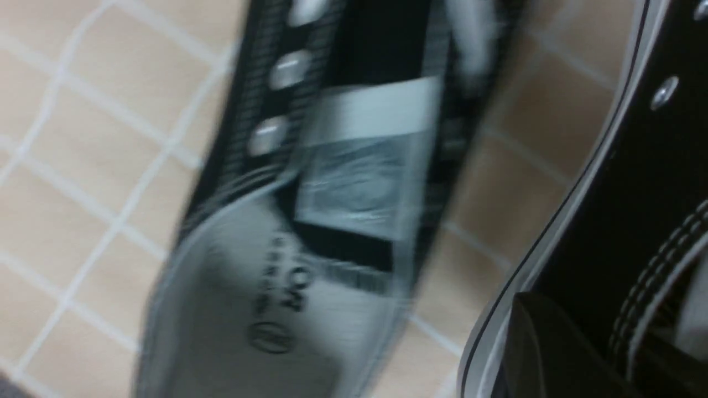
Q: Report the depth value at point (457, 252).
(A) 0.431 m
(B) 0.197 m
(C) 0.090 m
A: B
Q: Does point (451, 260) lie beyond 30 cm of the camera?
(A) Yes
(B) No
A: B
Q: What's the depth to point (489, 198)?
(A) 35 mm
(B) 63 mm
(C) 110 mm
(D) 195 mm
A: D
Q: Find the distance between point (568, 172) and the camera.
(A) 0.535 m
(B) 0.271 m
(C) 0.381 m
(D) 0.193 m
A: D
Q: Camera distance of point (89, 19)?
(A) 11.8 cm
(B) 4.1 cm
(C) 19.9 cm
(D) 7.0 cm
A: C
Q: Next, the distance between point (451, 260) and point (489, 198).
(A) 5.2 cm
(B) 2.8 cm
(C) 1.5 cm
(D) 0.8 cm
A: B
